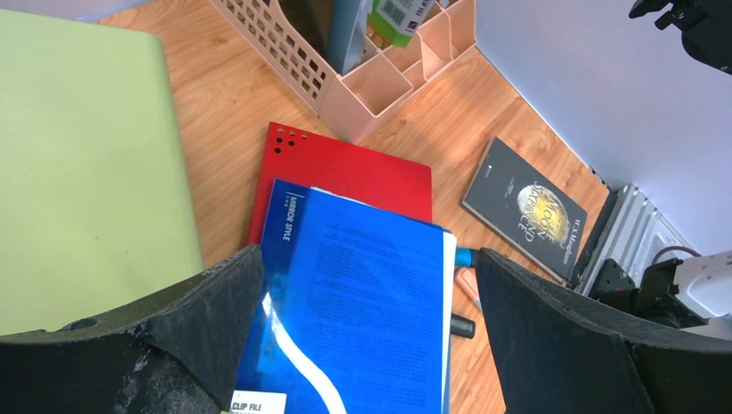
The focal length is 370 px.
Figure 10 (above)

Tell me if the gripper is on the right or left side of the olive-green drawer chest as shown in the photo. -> Right
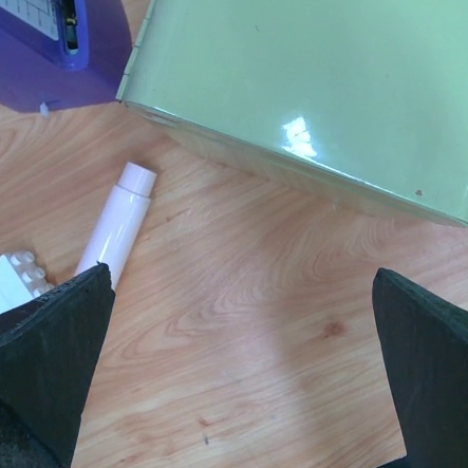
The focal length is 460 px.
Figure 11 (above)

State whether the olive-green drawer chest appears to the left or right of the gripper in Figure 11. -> Right
